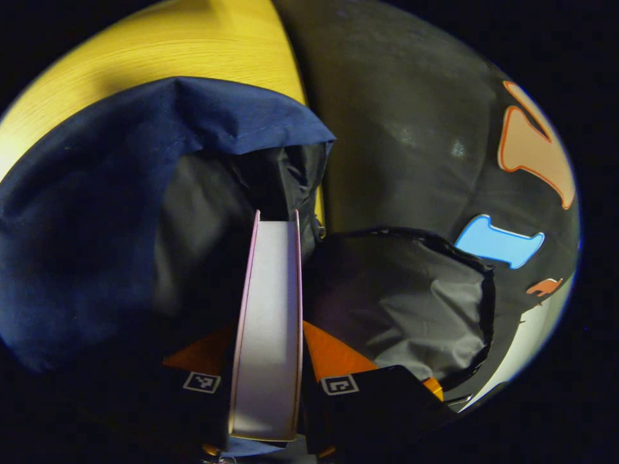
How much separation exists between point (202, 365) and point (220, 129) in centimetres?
13.6

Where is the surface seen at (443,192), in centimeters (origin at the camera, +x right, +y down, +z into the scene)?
(25.4, -8.2, 31.8)

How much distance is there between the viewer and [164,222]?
10.0 cm

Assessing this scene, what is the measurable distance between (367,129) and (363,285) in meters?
0.26

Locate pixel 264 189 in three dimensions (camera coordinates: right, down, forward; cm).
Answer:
(-3.3, -3.6, 14.6)

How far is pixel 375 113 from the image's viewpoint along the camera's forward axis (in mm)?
249

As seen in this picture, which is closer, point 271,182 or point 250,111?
point 250,111

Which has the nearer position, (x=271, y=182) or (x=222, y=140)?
(x=222, y=140)

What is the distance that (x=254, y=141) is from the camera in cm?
10.2

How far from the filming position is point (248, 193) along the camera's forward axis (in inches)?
5.78

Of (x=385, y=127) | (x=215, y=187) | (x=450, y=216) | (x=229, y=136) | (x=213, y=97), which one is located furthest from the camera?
(x=450, y=216)

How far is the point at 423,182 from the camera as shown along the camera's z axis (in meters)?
0.32

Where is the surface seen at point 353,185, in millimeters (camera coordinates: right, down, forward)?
(90, -106, 400)

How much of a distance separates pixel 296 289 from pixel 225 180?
3.73 inches

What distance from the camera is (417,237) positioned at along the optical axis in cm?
18.8

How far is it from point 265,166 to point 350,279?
0.13 meters

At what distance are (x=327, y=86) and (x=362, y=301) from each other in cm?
33.0

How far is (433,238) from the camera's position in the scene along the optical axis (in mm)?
177

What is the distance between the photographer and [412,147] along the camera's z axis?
273 mm

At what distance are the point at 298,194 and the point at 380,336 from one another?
0.15m

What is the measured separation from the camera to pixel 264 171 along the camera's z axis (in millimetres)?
134

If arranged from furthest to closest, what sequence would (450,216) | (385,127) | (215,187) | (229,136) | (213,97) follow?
(450,216), (385,127), (215,187), (229,136), (213,97)

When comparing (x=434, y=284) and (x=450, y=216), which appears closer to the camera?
(x=434, y=284)
